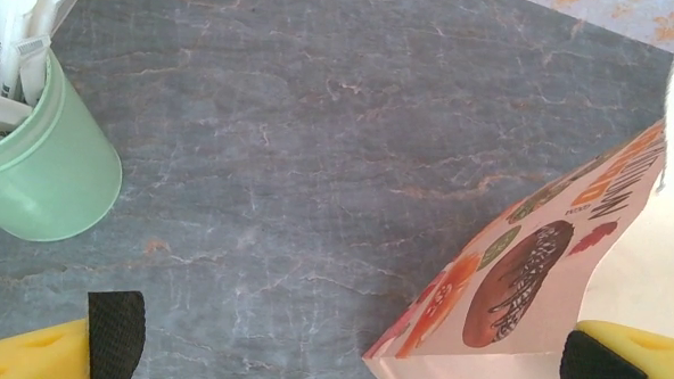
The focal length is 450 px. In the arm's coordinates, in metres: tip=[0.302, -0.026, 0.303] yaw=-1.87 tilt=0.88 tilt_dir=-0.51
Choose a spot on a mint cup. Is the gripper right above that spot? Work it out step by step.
Mint cup: pixel (42, 174)
Going straight down, the gripper lands at: (263, 358)
Error right in the image ≈ -0.149 m
Error up in the image ≈ 0.105 m
Image right, in the arm's axes = (cos(yaw), sin(yaw)) = (cos(-1.87), sin(-1.87)) = (-0.295, -0.956)
Image up, in the arm's axes = (-sin(yaw), cos(yaw)) = (0.956, -0.295)
Move = error right × image right + error up × image up = -0.149 × (-0.295, -0.956) + 0.105 × (0.956, -0.295) = (0.144, 0.111) m
New position = tip + move = (0.302, -0.026) + (0.144, 0.111) = (0.446, 0.085) m
Length of the move = √(0.144² + 0.111²) = 0.182 m
Lined up (within 0.02 m)? 0.182 ≥ 0.02, so no
